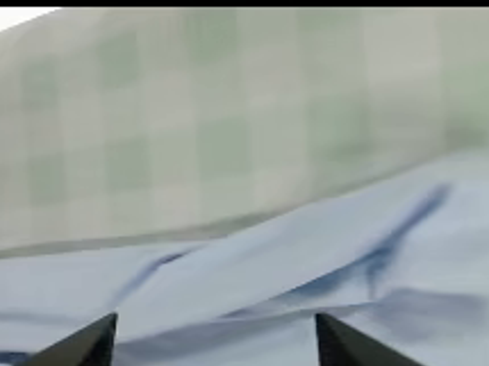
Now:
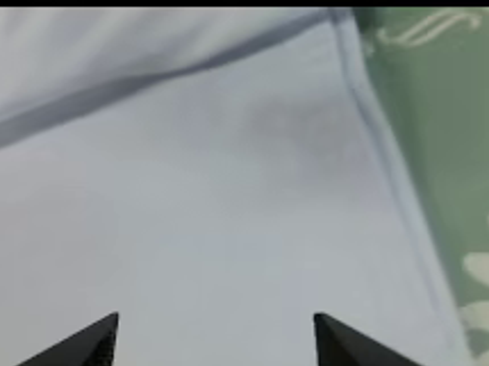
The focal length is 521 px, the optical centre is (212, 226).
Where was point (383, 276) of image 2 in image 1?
out of view
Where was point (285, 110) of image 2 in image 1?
out of view
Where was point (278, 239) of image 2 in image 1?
out of view
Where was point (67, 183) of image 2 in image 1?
out of view
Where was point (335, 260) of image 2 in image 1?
out of view
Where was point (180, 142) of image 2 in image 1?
out of view
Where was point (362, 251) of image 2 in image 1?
out of view
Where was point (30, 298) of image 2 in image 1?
out of view
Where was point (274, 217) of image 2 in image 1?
out of view
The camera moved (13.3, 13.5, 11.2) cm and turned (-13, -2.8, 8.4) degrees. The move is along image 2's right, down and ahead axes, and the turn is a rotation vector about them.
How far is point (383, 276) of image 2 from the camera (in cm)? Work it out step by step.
Same point in image 1: out of view, so can't triangulate
Depth: about 21.8 cm
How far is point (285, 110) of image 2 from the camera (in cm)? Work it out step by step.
Same point in image 1: out of view, so can't triangulate
Depth: about 22.2 cm
